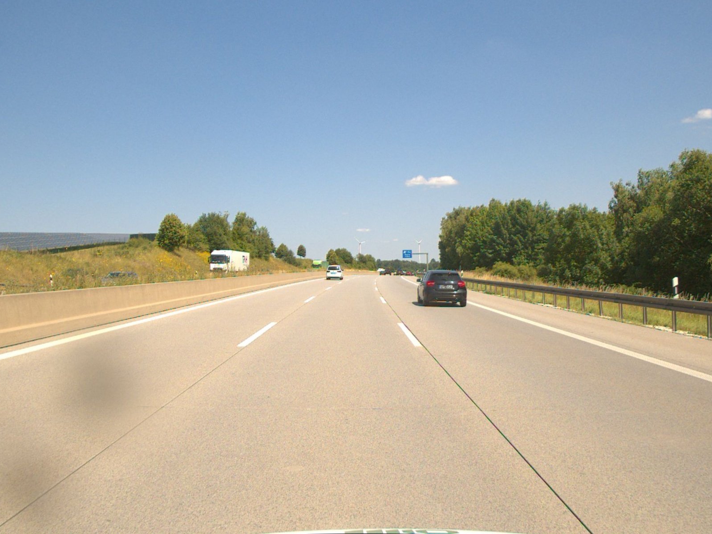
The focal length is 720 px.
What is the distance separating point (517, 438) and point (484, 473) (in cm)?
134

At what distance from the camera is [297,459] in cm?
573

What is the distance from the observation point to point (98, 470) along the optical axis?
544cm

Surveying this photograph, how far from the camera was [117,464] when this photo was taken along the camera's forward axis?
555 centimetres

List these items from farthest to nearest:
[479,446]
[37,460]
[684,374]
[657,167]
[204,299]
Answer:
[657,167], [204,299], [684,374], [479,446], [37,460]

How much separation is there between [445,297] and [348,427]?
69.2 feet

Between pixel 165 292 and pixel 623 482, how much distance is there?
21.4m

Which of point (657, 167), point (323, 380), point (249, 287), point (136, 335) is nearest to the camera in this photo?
point (323, 380)

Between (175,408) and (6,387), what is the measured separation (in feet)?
8.73

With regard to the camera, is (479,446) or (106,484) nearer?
(106,484)

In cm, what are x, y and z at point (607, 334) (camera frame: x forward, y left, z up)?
(1723, -604, -154)

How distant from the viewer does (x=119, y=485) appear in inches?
196

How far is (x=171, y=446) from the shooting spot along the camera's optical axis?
6.08m

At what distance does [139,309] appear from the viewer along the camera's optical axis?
21562 millimetres

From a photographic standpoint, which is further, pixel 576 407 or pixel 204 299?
pixel 204 299

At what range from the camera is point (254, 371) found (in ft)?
34.5

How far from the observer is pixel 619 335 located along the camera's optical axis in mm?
16819

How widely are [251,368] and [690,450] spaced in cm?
653

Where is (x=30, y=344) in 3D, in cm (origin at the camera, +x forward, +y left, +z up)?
(1365, 614, -140)

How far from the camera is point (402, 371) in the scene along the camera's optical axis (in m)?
10.7

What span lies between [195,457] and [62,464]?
0.99 meters

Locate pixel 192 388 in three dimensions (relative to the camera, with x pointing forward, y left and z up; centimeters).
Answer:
(900, 204, -144)
